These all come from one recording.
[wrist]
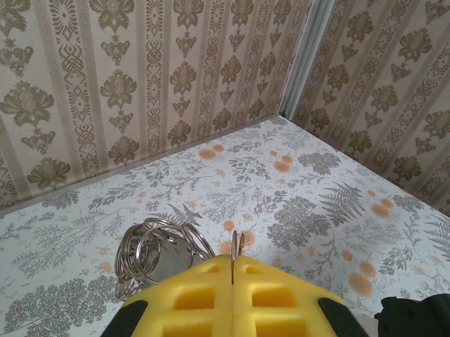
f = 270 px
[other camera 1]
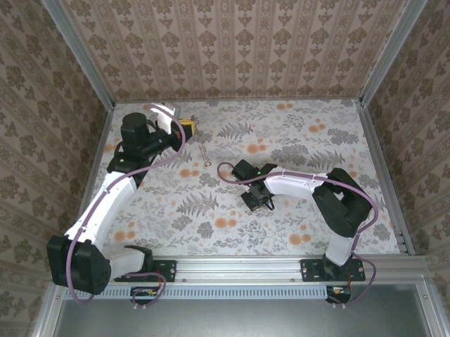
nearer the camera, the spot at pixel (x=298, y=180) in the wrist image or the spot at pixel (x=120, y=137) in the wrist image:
spot at pixel (x=120, y=137) in the wrist image
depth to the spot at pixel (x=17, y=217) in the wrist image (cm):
43.6
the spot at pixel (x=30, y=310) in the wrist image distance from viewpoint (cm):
34.0
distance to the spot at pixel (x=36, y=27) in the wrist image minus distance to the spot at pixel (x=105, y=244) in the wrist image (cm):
-6.6
